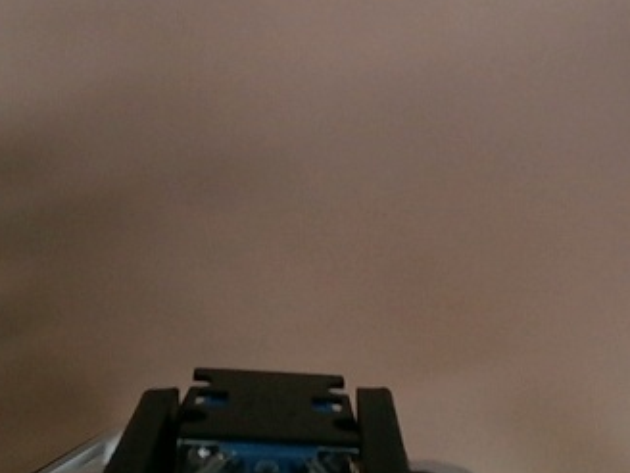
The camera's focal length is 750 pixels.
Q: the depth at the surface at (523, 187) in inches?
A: about 20.2 inches
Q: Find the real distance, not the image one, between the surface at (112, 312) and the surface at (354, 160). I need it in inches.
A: about 7.9 inches
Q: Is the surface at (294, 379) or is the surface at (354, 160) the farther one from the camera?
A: the surface at (354, 160)
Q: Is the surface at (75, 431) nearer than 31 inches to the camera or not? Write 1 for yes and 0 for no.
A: 1
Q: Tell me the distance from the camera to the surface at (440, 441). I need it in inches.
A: about 23.8 inches
